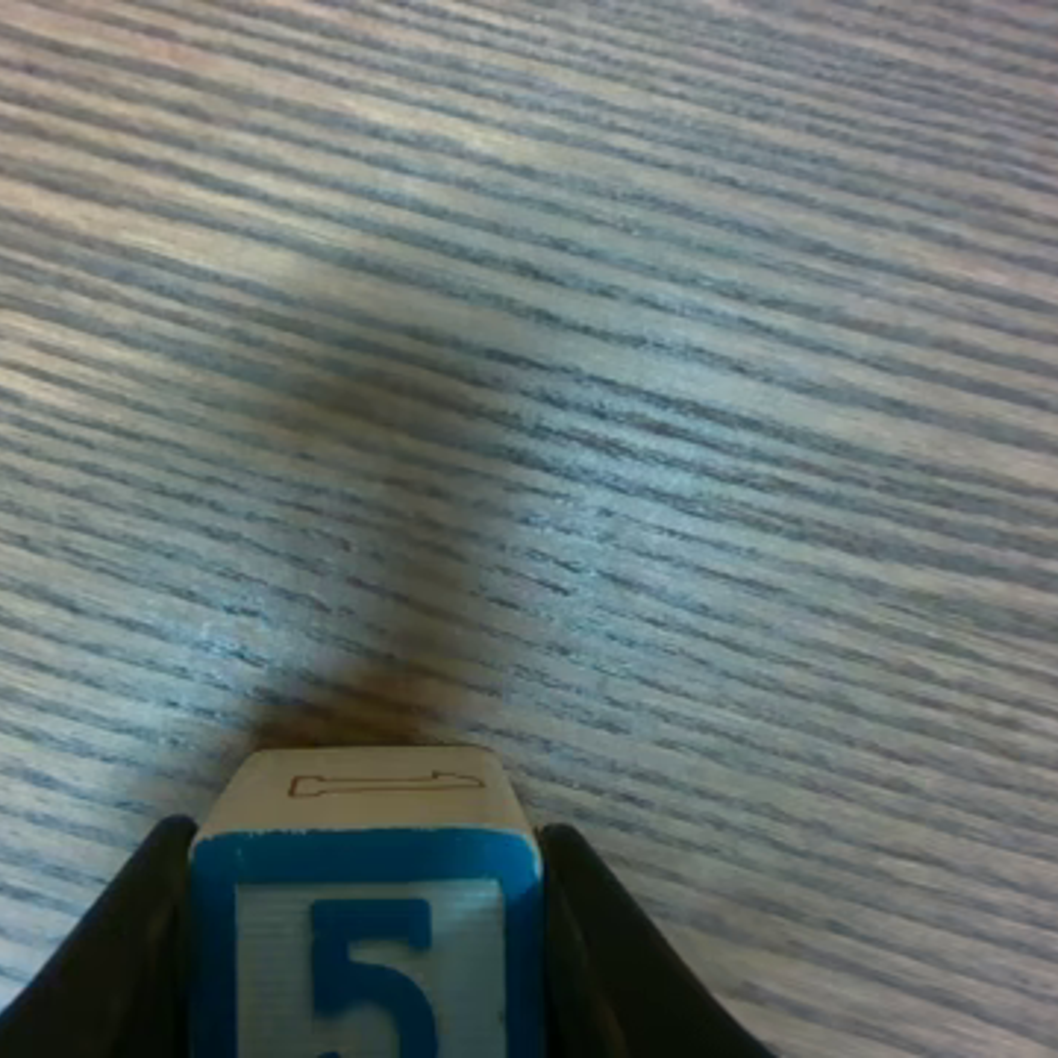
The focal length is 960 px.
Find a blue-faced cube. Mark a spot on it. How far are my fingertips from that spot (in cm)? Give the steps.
Where the fingertips would meet: pixel (398, 875), depth ~ 9.5 cm
Blue-faced cube: pixel (365, 850), depth ~ 7.6 cm
Ahead = object depth - fingertip depth = 7.6 - 9.5 = -1.9 cm
Right of the fingertips ~ -0.3 cm
Down from the fingertips ~ -0.9 cm
Straight-line distance = sqrt(ahead**2 + right**2 + down**2) = sqrt((-1.9)**2 + (-0.3)**2 + (-0.9)**2) = 2.1 cm
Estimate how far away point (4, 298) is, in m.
0.11
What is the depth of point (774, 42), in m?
0.11
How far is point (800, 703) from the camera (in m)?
0.11
